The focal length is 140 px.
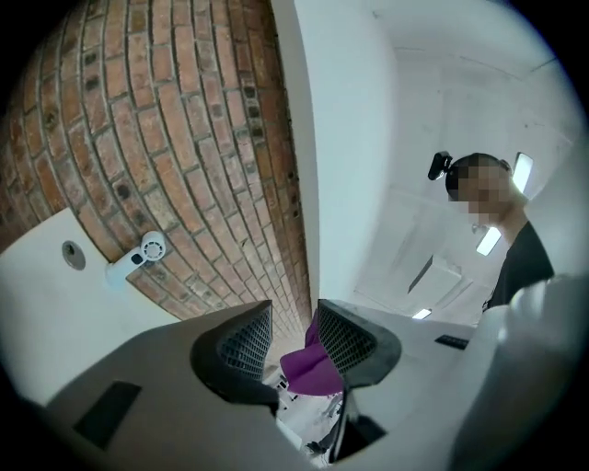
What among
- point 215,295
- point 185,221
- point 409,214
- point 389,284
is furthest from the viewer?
point 389,284

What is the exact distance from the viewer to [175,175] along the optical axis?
0.281 metres

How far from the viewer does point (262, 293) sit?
2.414 ft

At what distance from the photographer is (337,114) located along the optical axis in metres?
0.406

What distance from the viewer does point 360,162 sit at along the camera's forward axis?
689mm

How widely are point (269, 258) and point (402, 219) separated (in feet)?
6.809

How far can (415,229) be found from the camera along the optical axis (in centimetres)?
166.3

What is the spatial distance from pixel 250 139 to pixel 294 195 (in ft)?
1.031

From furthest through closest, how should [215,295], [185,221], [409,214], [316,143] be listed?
[409,214], [215,295], [316,143], [185,221]

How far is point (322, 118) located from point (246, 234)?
49.1 cm

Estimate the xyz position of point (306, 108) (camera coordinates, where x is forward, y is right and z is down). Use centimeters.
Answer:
(34.2, 4.5, -39.1)

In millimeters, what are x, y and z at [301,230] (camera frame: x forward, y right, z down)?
(779, 51, -21)

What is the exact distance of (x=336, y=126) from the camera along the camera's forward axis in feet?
1.410

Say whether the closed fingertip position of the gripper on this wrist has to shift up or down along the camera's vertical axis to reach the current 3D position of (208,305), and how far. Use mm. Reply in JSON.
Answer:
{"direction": "down", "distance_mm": 245}

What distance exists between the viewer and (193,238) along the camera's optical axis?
1.238 ft

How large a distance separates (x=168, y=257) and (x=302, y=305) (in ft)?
3.962

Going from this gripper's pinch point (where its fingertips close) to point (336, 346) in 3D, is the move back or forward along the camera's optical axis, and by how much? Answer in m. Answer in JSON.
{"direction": "back", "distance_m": 0.036}

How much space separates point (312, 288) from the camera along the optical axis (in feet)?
3.479

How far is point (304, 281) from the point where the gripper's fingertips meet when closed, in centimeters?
99.9

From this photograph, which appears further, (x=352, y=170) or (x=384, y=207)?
(x=384, y=207)

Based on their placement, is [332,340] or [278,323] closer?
[332,340]

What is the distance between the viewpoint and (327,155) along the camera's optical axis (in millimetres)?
460

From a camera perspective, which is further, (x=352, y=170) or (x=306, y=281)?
(x=306, y=281)

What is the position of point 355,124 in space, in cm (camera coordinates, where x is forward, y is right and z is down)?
(51.7, 29.5, -51.2)

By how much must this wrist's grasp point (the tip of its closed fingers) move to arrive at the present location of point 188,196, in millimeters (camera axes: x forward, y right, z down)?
(216, -295, -158)

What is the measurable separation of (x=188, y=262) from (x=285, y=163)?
510mm

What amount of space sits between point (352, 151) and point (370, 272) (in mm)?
2855
